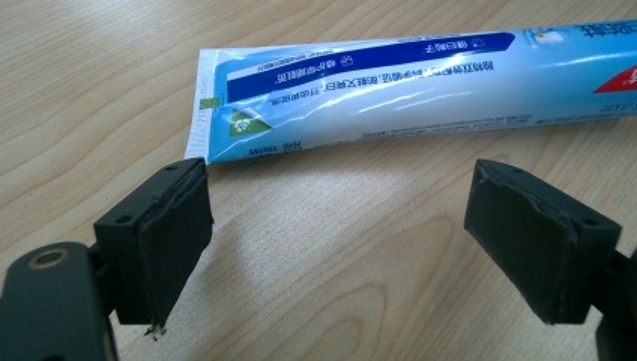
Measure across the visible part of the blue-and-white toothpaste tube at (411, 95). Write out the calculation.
Actual span ≈ 3.5 cm
Edge pixels: (408, 40), (414, 135)
Span in the image = √((414 − 408)² + (135 − 40)²) = 95 px
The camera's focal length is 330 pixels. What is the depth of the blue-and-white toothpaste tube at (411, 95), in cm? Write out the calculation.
Depth = focal length × actual span ÷ span in the image = 330 × 3.5 ÷ 95 = 12.2 cm
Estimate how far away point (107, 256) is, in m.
0.066
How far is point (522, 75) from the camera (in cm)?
11.5
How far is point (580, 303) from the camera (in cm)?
6.8
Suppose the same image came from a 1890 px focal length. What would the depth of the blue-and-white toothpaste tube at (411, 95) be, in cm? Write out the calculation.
Depth = focal length × actual span ÷ span in the image = 1890 × 3.5 ÷ 95 = 69.6 cm
